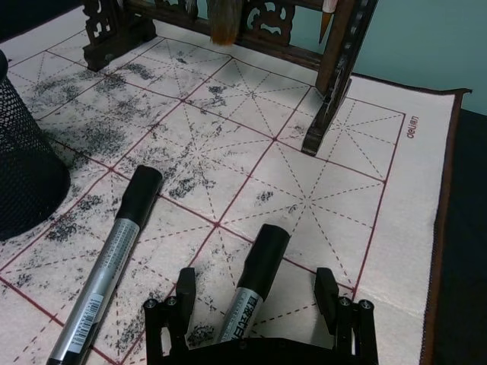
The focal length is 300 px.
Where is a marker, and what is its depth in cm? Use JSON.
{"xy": [70, 350], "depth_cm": 14.7}
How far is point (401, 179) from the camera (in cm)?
23.8
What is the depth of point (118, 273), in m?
0.177
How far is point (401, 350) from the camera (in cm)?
16.3
